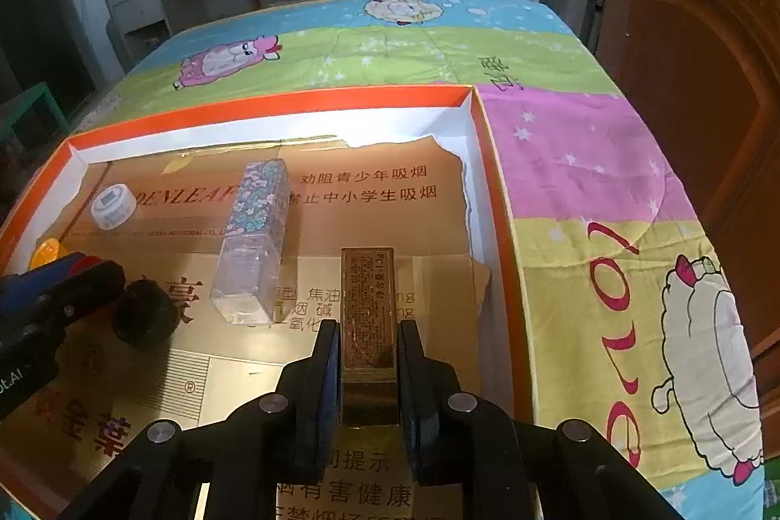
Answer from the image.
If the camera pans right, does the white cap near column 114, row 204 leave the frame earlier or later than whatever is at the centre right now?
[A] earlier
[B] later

A

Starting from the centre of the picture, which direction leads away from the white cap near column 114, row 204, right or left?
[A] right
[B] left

A

